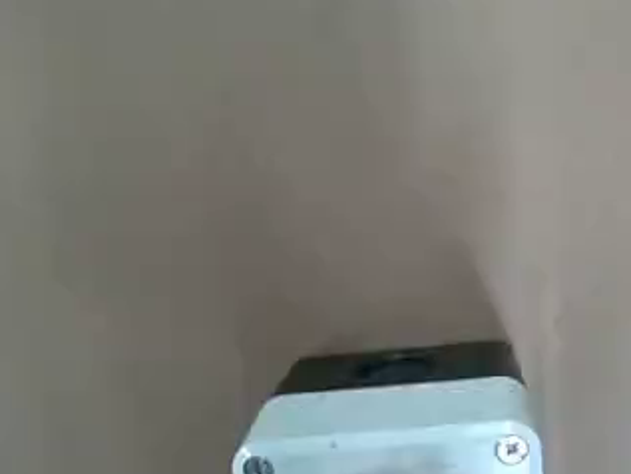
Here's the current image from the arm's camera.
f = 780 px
Operator: Which sits closer to the camera, the point at (118, 393) or the point at (420, 381), in this frame?
Robot: point at (420, 381)
Operator: What's the depth to the point at (74, 96) in centimeters? Leave out the unit.
Robot: 23.7
Operator: What's the z-distance of the point at (389, 116) from the camera in centimeters? Leave out the unit.
Robot: 22.3
Operator: What distance separates the point at (375, 301) from the camera in centimeters? Leave out the unit.
Robot: 23.2
Operator: How far back from the lens is the point at (58, 337) in centimeters? Leave out the unit.
Robot: 25.1
Operator: Less than 20 cm between the lens and the point at (164, 311)? True or false?
Robot: false
